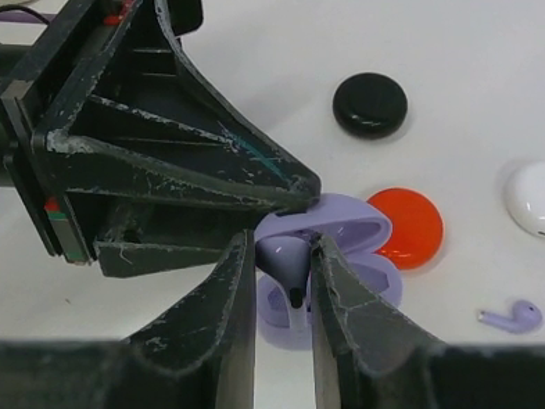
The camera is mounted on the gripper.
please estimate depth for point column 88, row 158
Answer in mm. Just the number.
160
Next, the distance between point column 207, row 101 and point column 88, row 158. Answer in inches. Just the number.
2.0
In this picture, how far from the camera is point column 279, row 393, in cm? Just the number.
28.3
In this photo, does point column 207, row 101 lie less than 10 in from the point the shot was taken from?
Yes.
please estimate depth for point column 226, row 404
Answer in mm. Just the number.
61
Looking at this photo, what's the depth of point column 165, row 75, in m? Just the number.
0.203
